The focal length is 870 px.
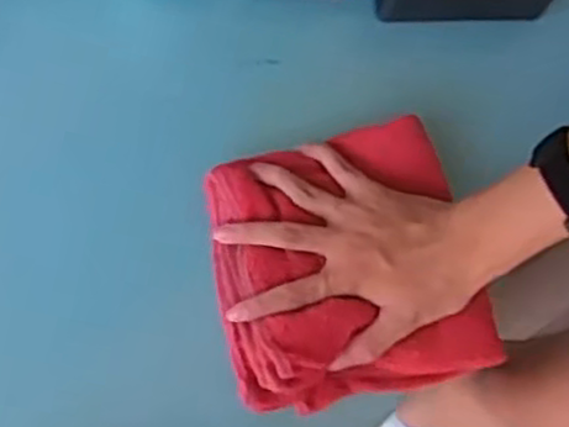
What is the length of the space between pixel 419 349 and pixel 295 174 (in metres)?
0.14

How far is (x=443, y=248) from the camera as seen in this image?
57.2 centimetres

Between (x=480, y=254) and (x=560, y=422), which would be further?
(x=560, y=422)

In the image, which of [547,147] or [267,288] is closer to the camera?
[547,147]

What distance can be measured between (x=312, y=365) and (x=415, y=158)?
0.16 meters

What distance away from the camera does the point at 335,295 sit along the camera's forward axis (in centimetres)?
58.6

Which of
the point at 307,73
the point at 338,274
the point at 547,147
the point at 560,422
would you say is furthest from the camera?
the point at 307,73

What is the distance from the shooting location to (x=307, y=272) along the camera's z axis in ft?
1.96

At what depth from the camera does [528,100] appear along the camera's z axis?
0.91m

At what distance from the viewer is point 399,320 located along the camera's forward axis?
1.914 ft

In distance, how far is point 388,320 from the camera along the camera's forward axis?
0.58 m

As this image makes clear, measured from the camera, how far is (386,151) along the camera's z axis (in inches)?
24.55

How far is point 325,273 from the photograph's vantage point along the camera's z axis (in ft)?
1.93

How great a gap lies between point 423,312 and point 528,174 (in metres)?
0.11

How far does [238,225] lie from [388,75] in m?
0.35

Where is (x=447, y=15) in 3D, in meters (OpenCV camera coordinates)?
(0.123, -0.152, 0.675)

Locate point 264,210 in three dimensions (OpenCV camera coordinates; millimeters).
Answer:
(-14, -2, 598)

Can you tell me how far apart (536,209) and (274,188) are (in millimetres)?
171

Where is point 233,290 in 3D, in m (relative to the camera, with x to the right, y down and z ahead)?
(-0.035, 0.052, 0.601)

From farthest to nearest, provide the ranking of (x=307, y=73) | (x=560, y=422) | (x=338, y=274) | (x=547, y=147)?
(x=307, y=73) > (x=560, y=422) > (x=338, y=274) > (x=547, y=147)

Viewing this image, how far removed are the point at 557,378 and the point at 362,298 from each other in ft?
0.92

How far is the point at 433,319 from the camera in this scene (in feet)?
1.92
